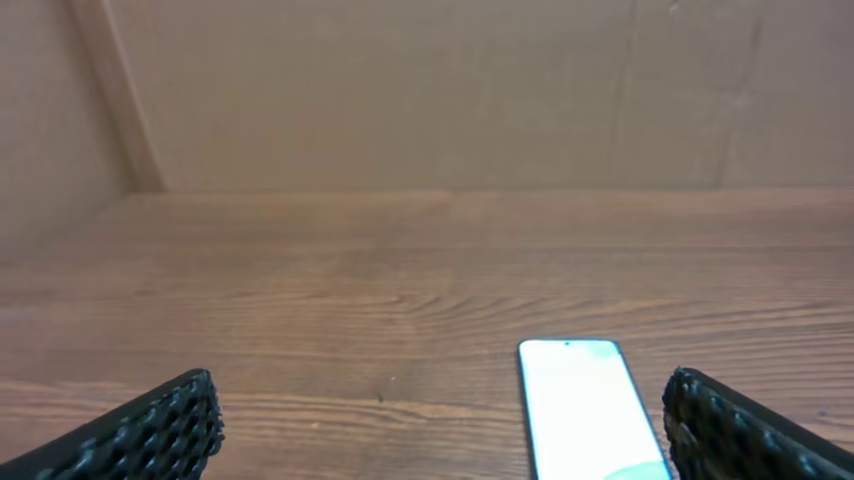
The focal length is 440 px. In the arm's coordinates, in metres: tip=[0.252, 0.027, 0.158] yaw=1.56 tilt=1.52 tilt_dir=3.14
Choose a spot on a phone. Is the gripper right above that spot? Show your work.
Phone: pixel (591, 434)
Spot straight below the gripper: below the picture
Gap right in the picture ≈ 0.095 m
Gap up in the picture ≈ 0.107 m
Picture right, in the arm's axes = (cos(yaw), sin(yaw)) = (cos(1.56), sin(1.56)) = (0.011, 1.000)
Picture up, in the arm's axes = (-sin(yaw), cos(yaw)) = (-1.000, 0.011)
Move = gap right × picture right + gap up × picture up = 0.095 × (0.011, 1.000) + 0.107 × (-1.000, 0.011) = (-0.106, 0.096) m
Target = tip + move = (0.252, 0.027) + (-0.106, 0.096) = (0.146, 0.123) m
Distance to move = √((-0.106)² + 0.096²) = 0.143 m
Lined up (within 0.02 m)? 0.143 ≥ 0.02, so no
